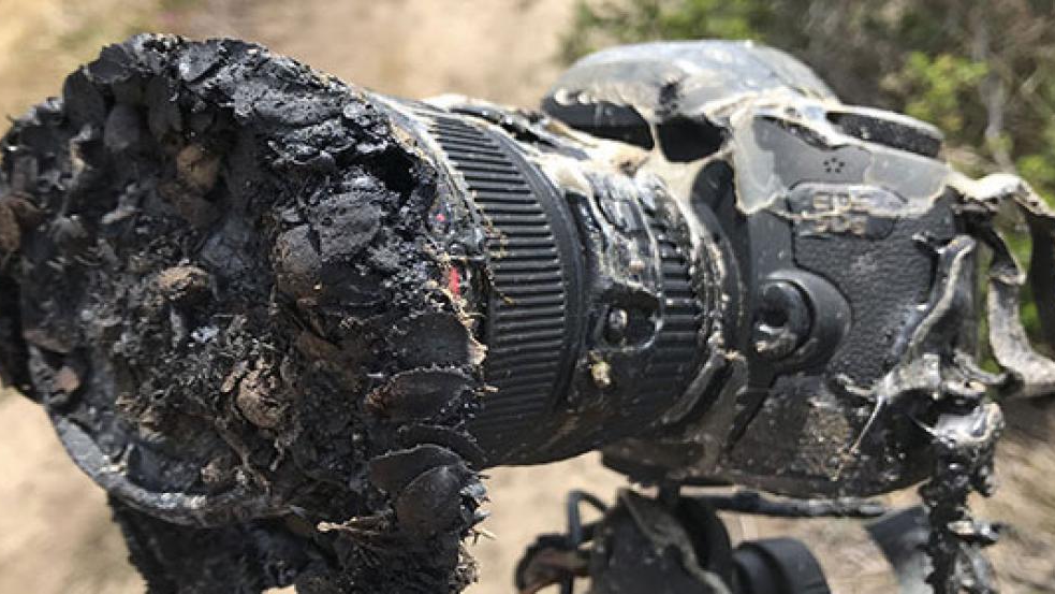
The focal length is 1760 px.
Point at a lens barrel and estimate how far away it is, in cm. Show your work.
Location: (562, 281)
Endpoints: (482, 105), (627, 436)
Size in the image = sqrt((627 - 482)^2 + (436 - 105)^2) = 361 px
Real size: about 9.1 cm
Depth = focal length * real size / size in the image = 1760 * 9.1 / 361 = 44.4 cm
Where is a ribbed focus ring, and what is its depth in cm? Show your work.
Location: (514, 285)
Endpoints: (492, 133), (527, 460)
Size in the image = sqrt((527 - 492)^2 + (460 - 133)^2) = 329 px
Real size: about 8.0 cm
Depth = focal length * real size / size in the image = 1760 * 8.0 / 329 = 42.8 cm
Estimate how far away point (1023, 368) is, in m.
0.541
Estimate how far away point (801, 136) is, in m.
0.531
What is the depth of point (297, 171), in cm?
38.3
